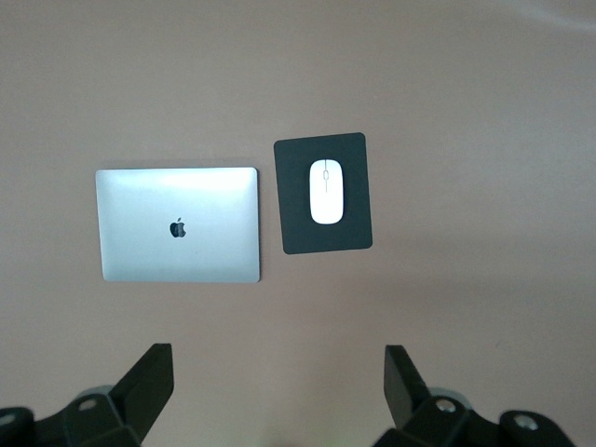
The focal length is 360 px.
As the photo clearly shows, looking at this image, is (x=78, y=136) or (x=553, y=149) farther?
(x=78, y=136)

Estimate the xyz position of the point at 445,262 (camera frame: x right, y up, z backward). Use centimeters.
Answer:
(26.4, -6.3, -65.6)

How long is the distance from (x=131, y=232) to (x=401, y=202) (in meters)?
0.503

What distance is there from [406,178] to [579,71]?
339mm

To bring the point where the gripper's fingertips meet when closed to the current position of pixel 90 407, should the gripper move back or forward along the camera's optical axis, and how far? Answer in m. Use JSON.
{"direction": "back", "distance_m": 0.062}

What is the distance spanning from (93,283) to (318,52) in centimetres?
60.4

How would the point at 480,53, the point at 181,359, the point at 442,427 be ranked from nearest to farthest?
the point at 442,427, the point at 480,53, the point at 181,359

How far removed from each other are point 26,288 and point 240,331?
432 mm

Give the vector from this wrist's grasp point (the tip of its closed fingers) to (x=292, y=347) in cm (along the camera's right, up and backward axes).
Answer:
(-0.5, -16.7, -52.4)

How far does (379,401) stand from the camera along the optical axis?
2.267ft

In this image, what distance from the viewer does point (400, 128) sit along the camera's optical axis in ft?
2.083

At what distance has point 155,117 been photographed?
655 millimetres

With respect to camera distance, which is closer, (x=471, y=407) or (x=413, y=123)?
(x=413, y=123)

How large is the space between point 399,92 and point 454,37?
13.0 cm

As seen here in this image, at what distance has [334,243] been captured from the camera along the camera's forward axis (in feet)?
2.173

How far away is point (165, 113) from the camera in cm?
65.3

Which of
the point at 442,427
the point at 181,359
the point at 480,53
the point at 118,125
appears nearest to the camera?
the point at 442,427

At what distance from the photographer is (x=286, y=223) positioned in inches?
26.10

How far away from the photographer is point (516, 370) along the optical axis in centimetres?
67.1

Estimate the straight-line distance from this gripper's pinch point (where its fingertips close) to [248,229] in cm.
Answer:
50.6

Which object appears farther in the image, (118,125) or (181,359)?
(181,359)

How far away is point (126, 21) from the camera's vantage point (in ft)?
2.099

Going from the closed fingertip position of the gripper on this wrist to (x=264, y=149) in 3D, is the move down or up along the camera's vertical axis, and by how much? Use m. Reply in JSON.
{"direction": "up", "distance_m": 0.203}

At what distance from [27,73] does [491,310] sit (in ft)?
3.147

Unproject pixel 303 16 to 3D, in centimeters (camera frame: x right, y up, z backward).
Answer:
(0.4, 36.7, -62.3)

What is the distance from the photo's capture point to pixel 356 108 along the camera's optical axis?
0.635 meters

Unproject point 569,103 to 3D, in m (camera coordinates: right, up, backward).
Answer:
(0.462, 0.213, -0.616)
